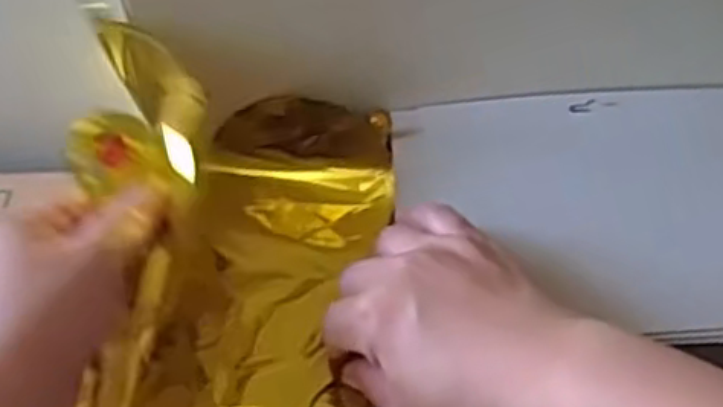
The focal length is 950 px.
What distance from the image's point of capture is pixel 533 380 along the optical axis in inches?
13.07

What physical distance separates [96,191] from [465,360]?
181 mm

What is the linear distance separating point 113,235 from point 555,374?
18.3 centimetres

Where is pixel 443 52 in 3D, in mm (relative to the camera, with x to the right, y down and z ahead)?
(64, -115, 726)

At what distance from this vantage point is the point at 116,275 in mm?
384

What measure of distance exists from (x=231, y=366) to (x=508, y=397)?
174 mm

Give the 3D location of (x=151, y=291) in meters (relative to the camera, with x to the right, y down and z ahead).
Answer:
(-0.089, 0.038, 0.422)

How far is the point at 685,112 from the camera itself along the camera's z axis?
1.641 ft

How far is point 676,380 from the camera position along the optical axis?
0.309 m

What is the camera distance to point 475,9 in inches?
28.35

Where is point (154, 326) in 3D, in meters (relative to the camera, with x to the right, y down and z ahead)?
(-0.088, 0.053, 0.421)

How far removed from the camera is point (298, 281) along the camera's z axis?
0.479 m

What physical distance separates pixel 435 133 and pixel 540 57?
22.4 centimetres

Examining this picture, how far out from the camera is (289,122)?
1.736 ft

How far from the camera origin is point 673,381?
309 millimetres

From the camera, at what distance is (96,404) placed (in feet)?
1.283
